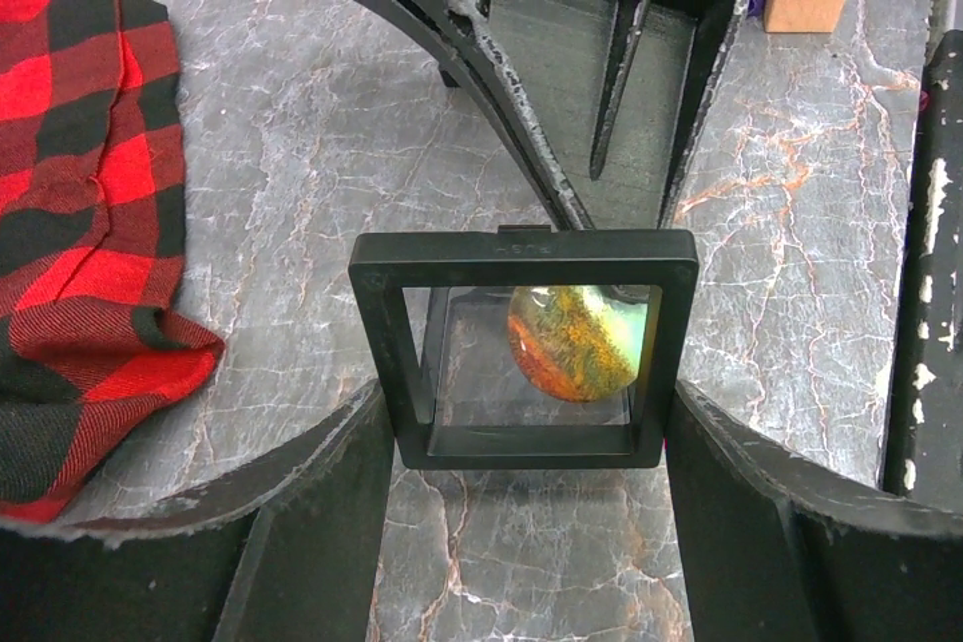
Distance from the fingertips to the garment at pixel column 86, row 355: 15.6 centimeters.
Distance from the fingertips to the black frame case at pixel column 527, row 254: 5.0 centimeters.
